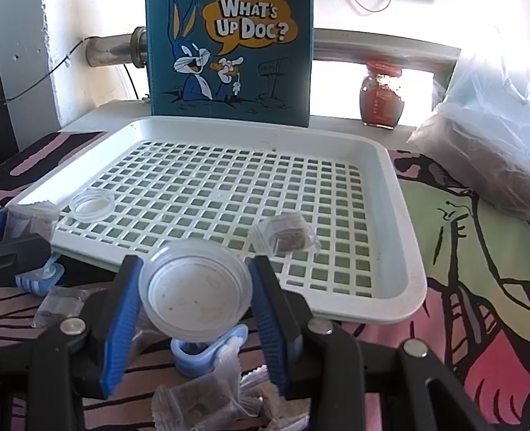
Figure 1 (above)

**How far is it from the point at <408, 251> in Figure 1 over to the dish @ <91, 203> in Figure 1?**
0.256 metres.

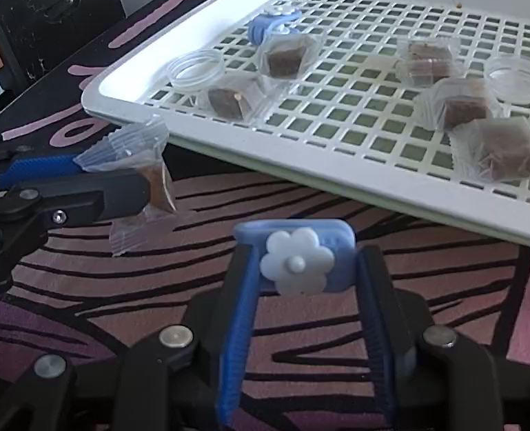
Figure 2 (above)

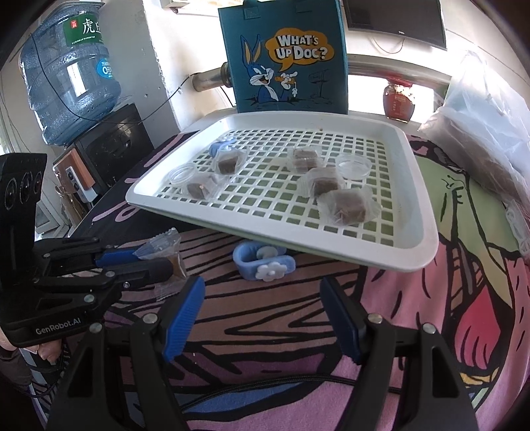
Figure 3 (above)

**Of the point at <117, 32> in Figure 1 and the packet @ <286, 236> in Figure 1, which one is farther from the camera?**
The point at <117, 32> in Figure 1.

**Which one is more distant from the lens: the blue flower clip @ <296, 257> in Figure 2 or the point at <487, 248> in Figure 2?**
The point at <487, 248> in Figure 2.

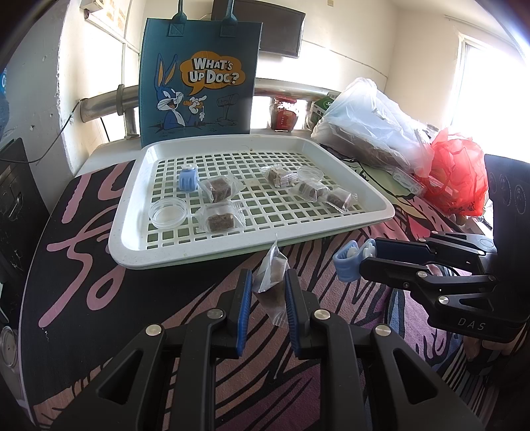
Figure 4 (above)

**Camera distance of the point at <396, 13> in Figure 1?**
1.284 metres.

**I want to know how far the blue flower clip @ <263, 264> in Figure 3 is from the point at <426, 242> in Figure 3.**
0.112 metres.

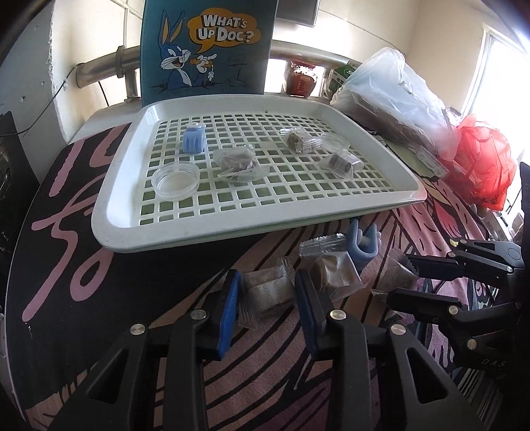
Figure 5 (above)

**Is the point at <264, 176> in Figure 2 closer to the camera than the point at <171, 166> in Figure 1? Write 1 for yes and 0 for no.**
1

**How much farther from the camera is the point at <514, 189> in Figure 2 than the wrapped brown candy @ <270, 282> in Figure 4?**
0.046 metres.

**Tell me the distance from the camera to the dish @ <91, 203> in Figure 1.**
0.261 metres.

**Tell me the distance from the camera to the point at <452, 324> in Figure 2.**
0.144 metres.

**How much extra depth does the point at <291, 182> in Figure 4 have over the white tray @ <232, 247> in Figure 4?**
0.122 metres.

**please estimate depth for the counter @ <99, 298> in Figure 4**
0.122 metres.

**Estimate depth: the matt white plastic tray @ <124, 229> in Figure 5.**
0.098 metres.

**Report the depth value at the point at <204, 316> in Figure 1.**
0.113 metres.

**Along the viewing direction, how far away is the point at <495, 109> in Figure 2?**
0.174 metres.

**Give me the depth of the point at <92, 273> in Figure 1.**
0.216 metres.

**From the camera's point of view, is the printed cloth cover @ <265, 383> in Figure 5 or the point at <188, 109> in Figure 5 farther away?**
The point at <188, 109> in Figure 5.

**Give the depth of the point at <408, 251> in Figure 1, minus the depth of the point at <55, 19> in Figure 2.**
-0.238 metres.

